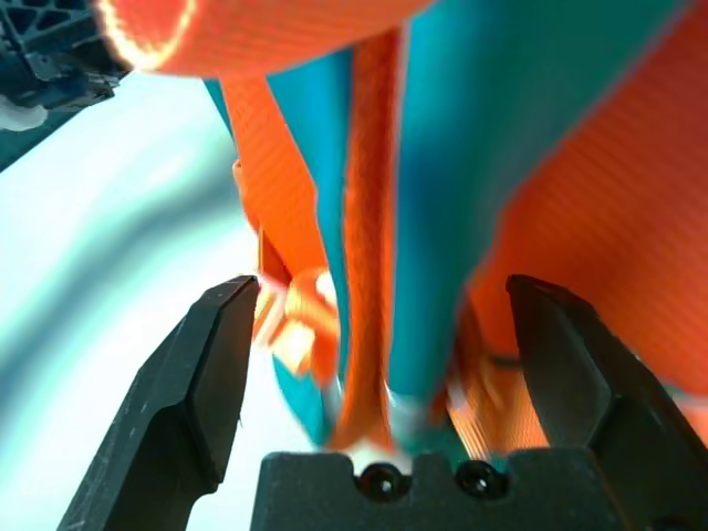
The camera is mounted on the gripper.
- please estimate depth for the spot at <374, 365>
Tell me briefly.
- I'd say 0.120m.
- What's the range from the camera to the spot at <134, 469>? Tell me briefly.
- The depth is 0.066m.
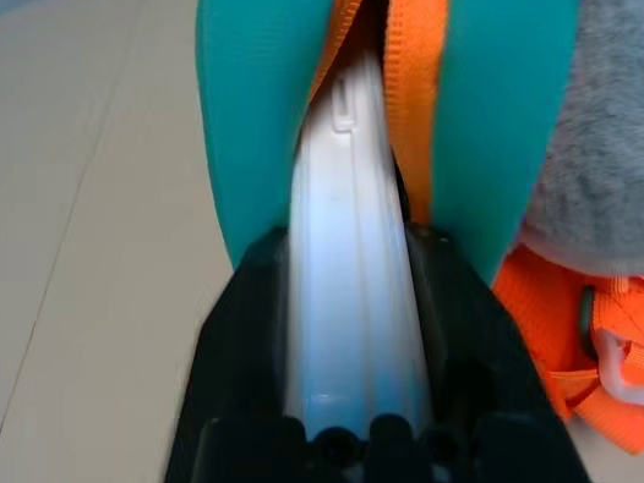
- please estimate depth for the pencil case seen at <356, 284>
Tell me briefly.
- I'd say 0.095m.
- What's the range from the camera to the spot at <474, 349>? Tell me briefly.
- The depth is 0.075m.
